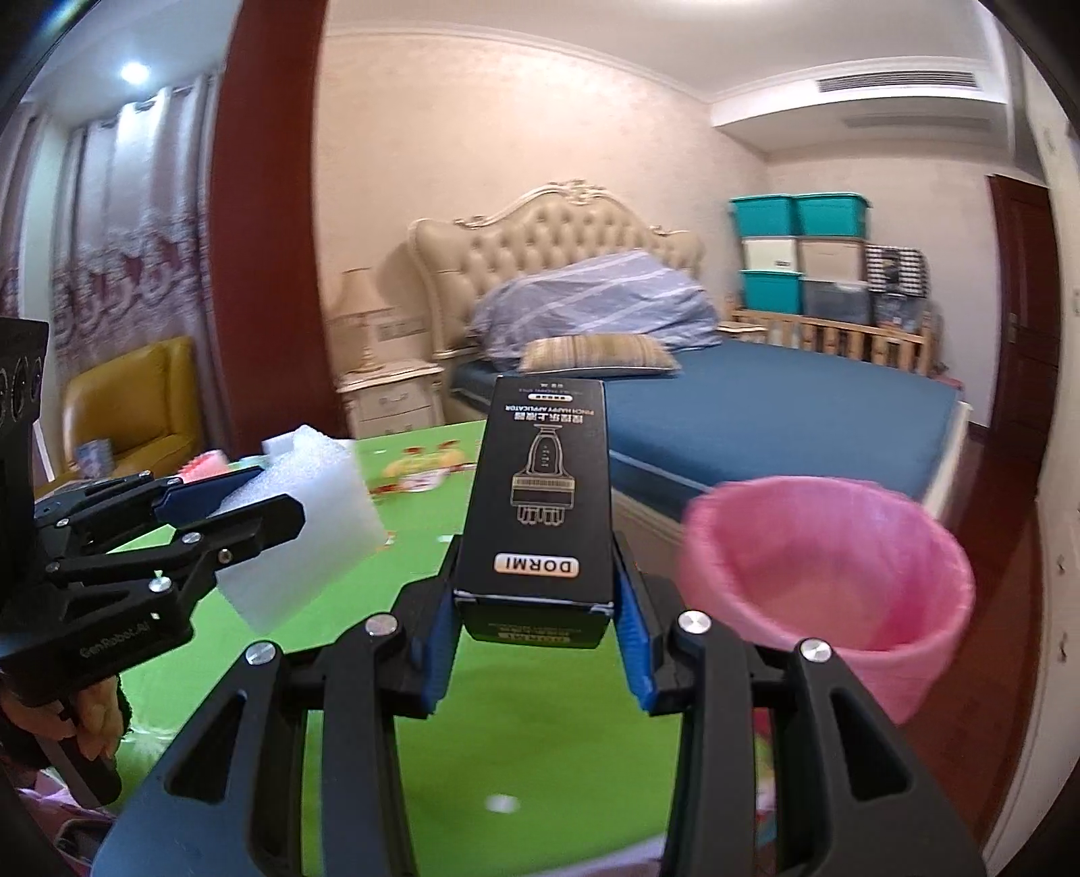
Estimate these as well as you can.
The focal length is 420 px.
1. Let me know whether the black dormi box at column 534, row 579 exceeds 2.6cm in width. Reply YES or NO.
YES.
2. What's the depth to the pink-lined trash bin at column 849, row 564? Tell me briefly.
Depth: 30.6cm.
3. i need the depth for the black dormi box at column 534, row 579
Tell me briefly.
9.7cm from the camera.
